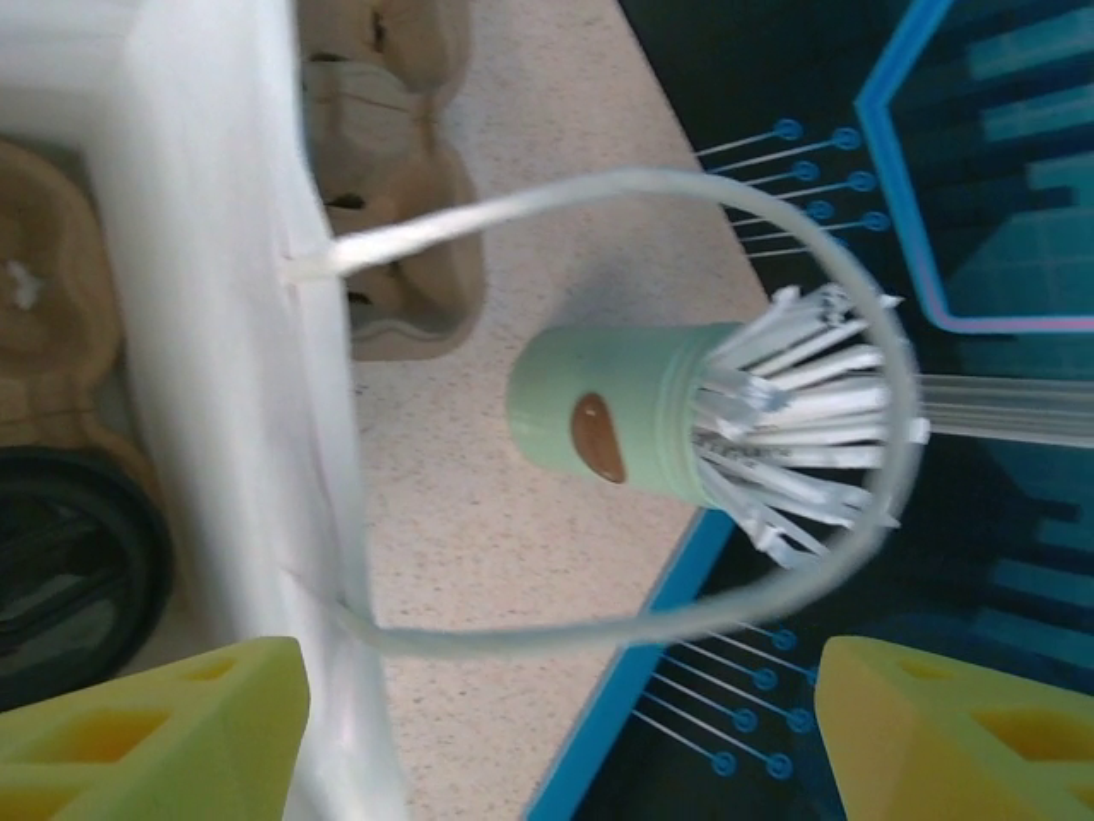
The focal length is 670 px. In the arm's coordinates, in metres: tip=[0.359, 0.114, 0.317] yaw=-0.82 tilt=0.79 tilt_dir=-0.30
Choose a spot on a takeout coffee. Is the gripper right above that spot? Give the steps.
Takeout coffee: at (60, 548)
Spot straight below the gripper: (167, 457)
Offset right in the picture ≈ -0.043 m
Offset up in the picture ≈ -0.020 m
Picture right, in the arm's axes = (cos(yaw), sin(yaw)) = (cos(-0.82), sin(-0.82)) = (0.682, -0.731)
Picture up, in the arm's axes = (-sin(yaw), cos(yaw)) = (0.731, 0.682)
Move = offset right · picture right + offset up · picture up = -0.043 · (0.682, -0.731) + (-0.020) · (0.731, 0.682) = (-0.044, 0.018) m
Target = tip + move = (0.359, 0.114) + (-0.044, 0.018) = (0.315, 0.132) m
Distance to move = √((-0.044)² + 0.018²) = 0.048 m
Lined up (within 0.02 m)? 0.048 ≥ 0.02, so no
